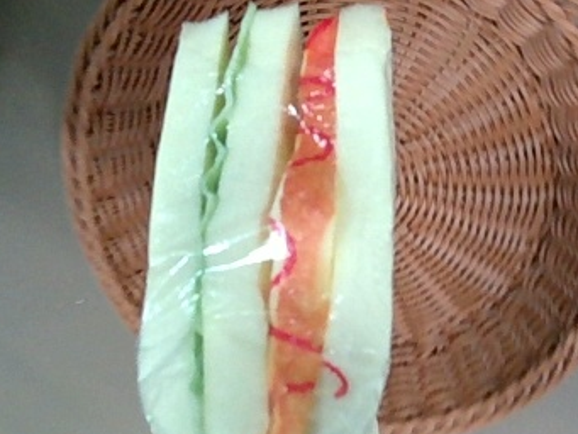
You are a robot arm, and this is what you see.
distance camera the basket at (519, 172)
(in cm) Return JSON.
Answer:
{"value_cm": 33.1}
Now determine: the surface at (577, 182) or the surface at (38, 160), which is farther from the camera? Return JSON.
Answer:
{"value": "surface at (38, 160)"}
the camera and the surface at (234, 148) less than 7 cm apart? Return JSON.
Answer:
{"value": false}
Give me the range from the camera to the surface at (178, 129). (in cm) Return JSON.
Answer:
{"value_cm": 12.9}
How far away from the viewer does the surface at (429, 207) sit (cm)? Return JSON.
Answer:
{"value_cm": 35.0}
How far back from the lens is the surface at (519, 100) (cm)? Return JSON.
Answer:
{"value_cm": 31.9}
